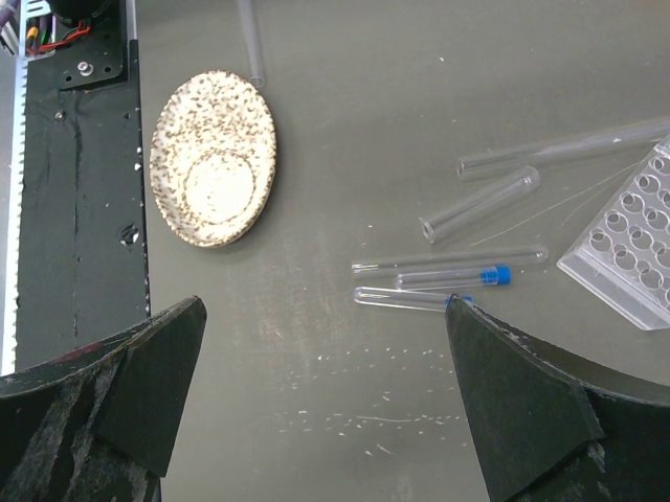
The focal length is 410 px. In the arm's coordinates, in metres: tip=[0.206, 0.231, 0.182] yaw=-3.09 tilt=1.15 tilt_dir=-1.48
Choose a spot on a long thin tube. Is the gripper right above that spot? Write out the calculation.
Long thin tube: pixel (519, 255)
Spot straight below the gripper: (347, 342)
Gap right in the picture: about 0.133 m
Gap up in the picture: about 0.064 m
Picture right, in the arm's axes = (cos(yaw), sin(yaw)) = (cos(-3.09), sin(-3.09)) = (-0.999, -0.052)
Picture up, in the arm's axes = (-sin(yaw), cos(yaw)) = (0.052, -0.999)
Move = gap right * picture right + gap up * picture up = 0.133 * (-0.999, -0.052) + 0.064 * (0.052, -0.999) = (-0.130, -0.071) m
New position = tip + move = (0.206, 0.231) + (-0.130, -0.071) = (0.076, 0.160) m
Length of the move = sqrt((-0.130)^2 + (-0.071)^2) = 0.148 m
Lined up (within 0.02 m)? 0.148 >= 0.02, so no
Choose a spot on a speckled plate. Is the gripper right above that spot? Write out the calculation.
Speckled plate: pixel (215, 143)
Spot straight below the gripper: (347, 342)
Gap right in the picture: about -0.116 m
Gap up in the picture: about 0.173 m
Picture right, in the arm's axes = (cos(yaw), sin(yaw)) = (cos(-3.09), sin(-3.09)) = (-0.999, -0.052)
Picture up, in the arm's axes = (-sin(yaw), cos(yaw)) = (0.052, -0.999)
Move = gap right * picture right + gap up * picture up = -0.116 * (-0.999, -0.052) + 0.173 * (0.052, -0.999) = (0.125, -0.167) m
New position = tip + move = (0.206, 0.231) + (0.125, -0.167) = (0.331, 0.064) m
Length of the move = sqrt(0.125^2 + (-0.167)^2) = 0.209 m
Lined up (within 0.02 m)? 0.209 >= 0.02, so no
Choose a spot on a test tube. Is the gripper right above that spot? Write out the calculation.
Test tube: pixel (500, 194)
Spot straight below the gripper: (347, 342)
Gap right in the picture: about 0.124 m
Gap up in the picture: about 0.116 m
Picture right, in the arm's axes = (cos(yaw), sin(yaw)) = (cos(-3.09), sin(-3.09)) = (-0.999, -0.052)
Picture up, in the arm's axes = (-sin(yaw), cos(yaw)) = (0.052, -0.999)
Move = gap right * picture right + gap up * picture up = 0.124 * (-0.999, -0.052) + 0.116 * (0.052, -0.999) = (-0.118, -0.122) m
New position = tip + move = (0.206, 0.231) + (-0.118, -0.122) = (0.088, 0.109) m
Length of the move = sqrt((-0.118)^2 + (-0.122)^2) = 0.170 m
Lined up (within 0.02 m)? 0.170 >= 0.02, so no
